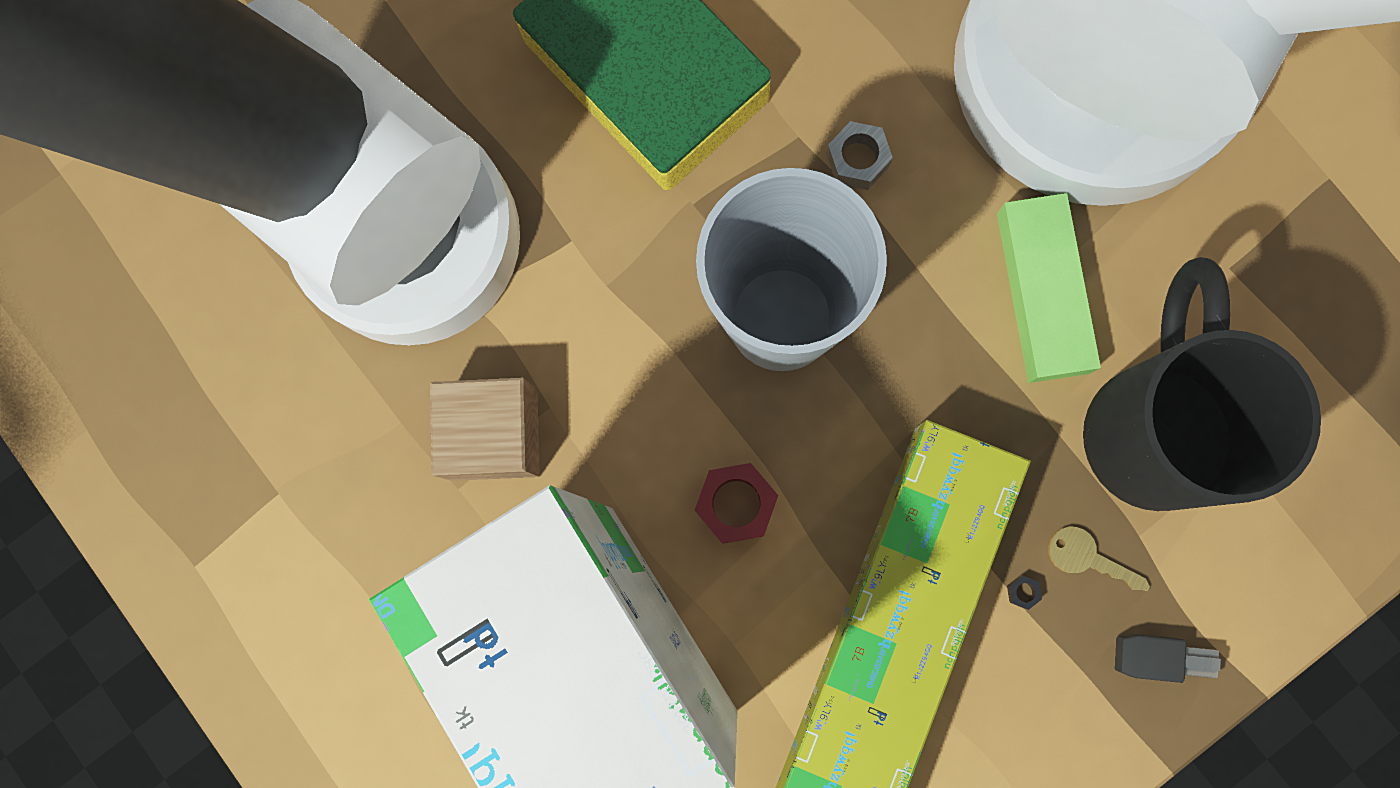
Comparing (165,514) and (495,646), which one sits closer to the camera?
(495,646)

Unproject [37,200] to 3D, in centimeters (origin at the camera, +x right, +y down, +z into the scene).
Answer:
(-31.2, -9.1, 58.8)

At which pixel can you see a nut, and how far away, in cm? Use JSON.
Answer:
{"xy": [1034, 596], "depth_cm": 54.3}

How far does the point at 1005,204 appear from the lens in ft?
1.817

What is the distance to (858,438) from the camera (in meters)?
0.560

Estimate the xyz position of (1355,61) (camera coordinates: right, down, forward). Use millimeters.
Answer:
(302, -153, 575)

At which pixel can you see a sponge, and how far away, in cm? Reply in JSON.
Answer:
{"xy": [650, 74], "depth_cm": 55.2}

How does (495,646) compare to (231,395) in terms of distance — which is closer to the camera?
(495,646)

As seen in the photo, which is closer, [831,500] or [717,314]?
[717,314]

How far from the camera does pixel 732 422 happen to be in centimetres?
56.3

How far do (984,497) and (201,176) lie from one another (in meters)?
0.324

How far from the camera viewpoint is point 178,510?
1.860ft

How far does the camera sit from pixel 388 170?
41.5 cm

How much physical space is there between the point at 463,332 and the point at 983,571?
254mm

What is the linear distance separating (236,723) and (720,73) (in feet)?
1.176

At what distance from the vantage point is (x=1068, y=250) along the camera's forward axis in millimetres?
550

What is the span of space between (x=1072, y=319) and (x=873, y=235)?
0.443ft

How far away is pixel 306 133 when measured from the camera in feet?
1.241

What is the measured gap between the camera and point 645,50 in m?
0.554
